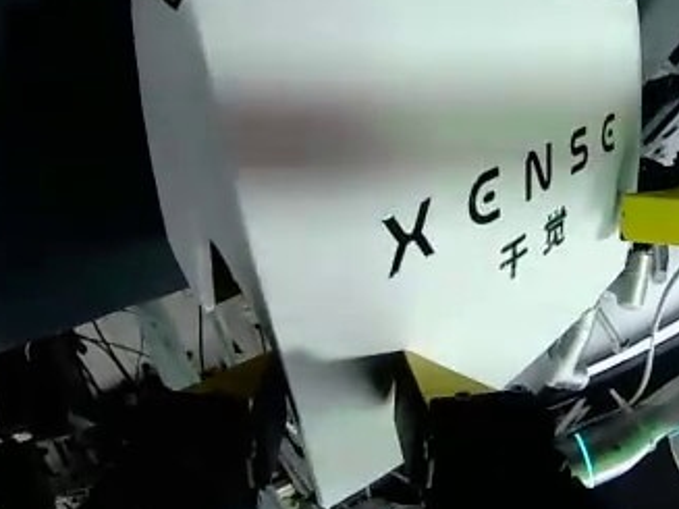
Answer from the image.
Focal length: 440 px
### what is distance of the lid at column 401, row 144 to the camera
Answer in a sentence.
Along the camera's viewing axis, the lid at column 401, row 144 is 9.2 centimetres out.

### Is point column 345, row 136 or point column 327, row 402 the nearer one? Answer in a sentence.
Between point column 345, row 136 and point column 327, row 402, the one closer to the camera is point column 345, row 136.

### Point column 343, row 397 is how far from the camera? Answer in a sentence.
Seen from the camera, point column 343, row 397 lies at a depth of 11.7 centimetres.

